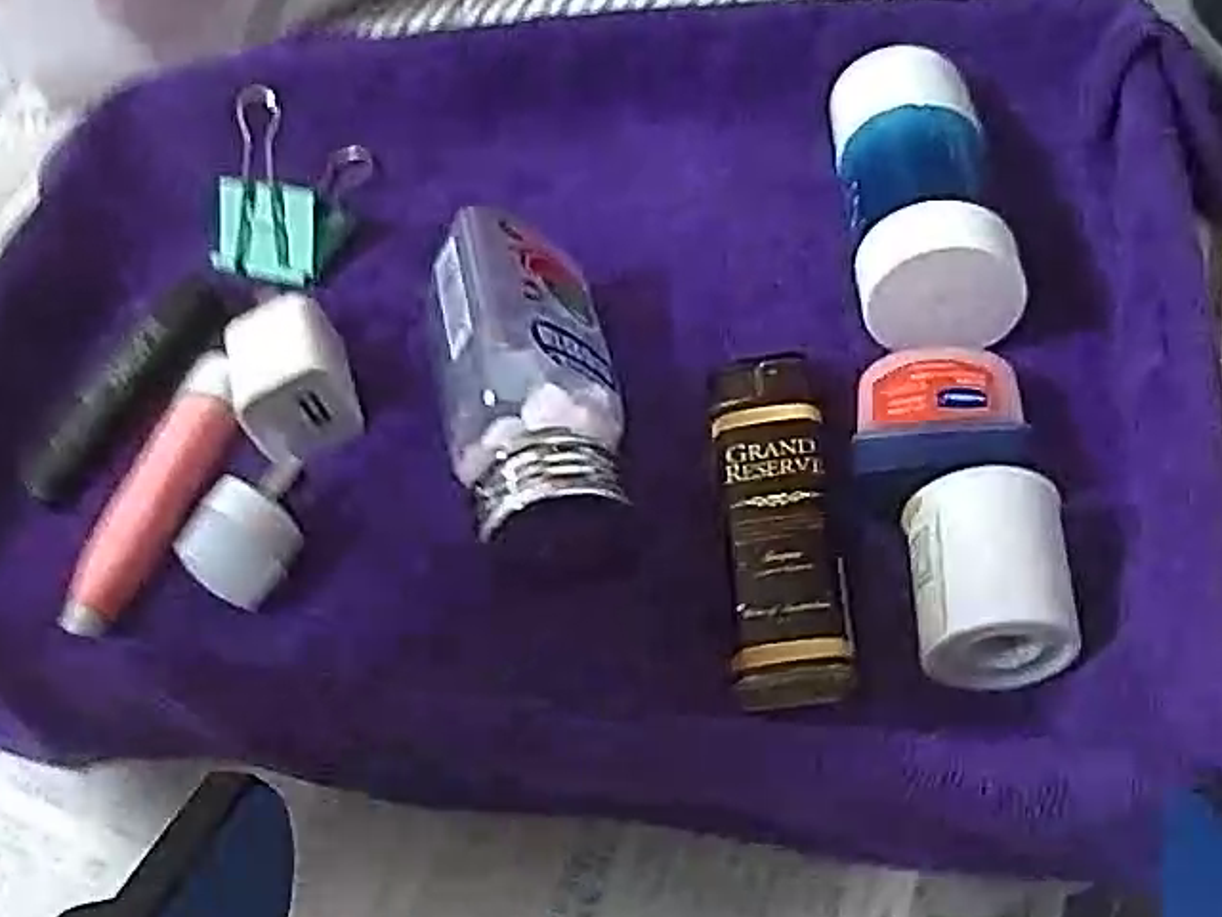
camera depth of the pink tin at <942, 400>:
228 millimetres
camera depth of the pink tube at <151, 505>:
265 millimetres
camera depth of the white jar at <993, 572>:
197 millimetres
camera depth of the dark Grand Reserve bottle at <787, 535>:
229 millimetres
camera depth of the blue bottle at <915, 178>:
249 millimetres
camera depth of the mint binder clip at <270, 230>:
316 millimetres
